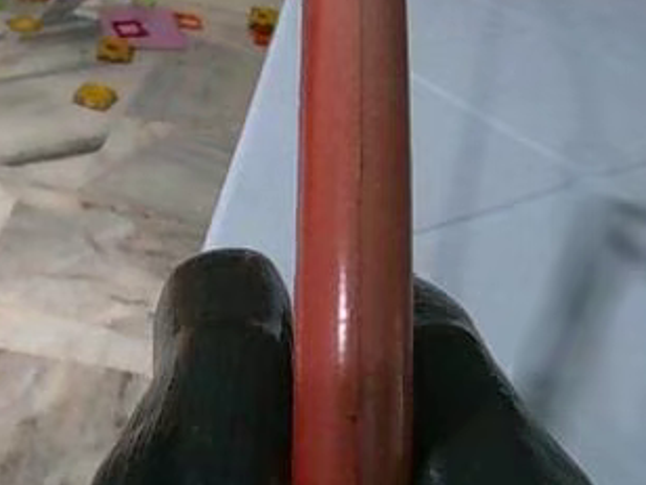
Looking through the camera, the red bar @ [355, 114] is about seventy-two millimetres away.
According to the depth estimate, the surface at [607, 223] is three hundred twelve millimetres from the camera.
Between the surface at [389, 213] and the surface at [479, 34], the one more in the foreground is the surface at [389, 213].
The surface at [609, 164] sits three hundred fifty millimetres from the camera.
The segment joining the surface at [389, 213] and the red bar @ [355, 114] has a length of nine millimetres.
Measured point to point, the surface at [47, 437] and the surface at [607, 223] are eight hundred forty-one millimetres apart.
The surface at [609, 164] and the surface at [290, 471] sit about three hundred thirteen millimetres from each other.
